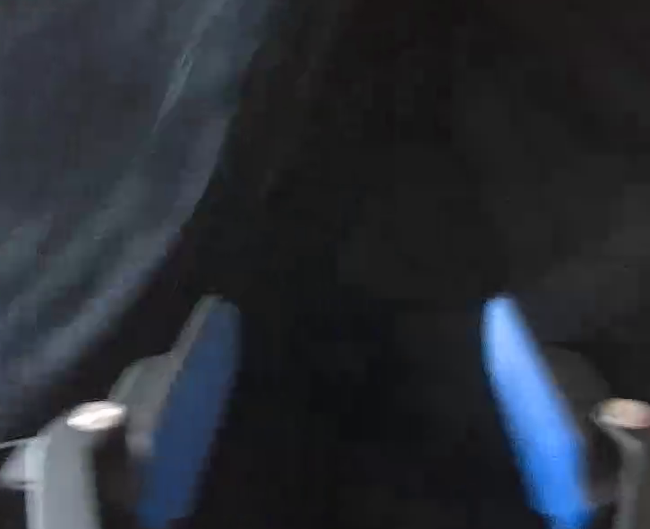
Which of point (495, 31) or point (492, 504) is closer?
point (492, 504)

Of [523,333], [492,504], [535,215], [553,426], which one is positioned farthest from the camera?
[535,215]

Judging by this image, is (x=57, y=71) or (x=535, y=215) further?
(x=57, y=71)

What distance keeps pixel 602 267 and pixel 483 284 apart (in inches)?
1.54

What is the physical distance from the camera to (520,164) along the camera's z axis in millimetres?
175

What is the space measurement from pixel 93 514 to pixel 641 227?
171 millimetres

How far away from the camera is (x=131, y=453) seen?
2.99 inches

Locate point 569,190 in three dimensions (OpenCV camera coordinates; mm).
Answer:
(81, -23, 170)

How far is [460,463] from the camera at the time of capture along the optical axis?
0.505ft

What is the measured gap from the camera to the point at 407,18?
0.190 metres

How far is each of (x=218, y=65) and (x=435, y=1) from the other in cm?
8.6

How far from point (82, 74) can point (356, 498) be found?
19.2 cm

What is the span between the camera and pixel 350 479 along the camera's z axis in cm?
15.9

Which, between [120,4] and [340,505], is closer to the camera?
[340,505]

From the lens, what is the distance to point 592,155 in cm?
17.0

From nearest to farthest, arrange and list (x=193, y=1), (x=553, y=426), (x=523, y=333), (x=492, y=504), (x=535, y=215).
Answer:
1. (x=553, y=426)
2. (x=523, y=333)
3. (x=492, y=504)
4. (x=535, y=215)
5. (x=193, y=1)

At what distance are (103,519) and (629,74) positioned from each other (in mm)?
204

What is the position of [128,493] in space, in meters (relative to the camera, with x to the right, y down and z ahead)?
(-0.028, 0.034, 0.071)

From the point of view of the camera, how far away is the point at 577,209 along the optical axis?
6.60 inches

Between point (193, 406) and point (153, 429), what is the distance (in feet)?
0.058

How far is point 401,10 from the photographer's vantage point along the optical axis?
19.0 centimetres

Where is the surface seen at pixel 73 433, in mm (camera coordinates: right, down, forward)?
(-38, 27, 76)

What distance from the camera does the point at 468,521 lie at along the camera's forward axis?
0.148 metres
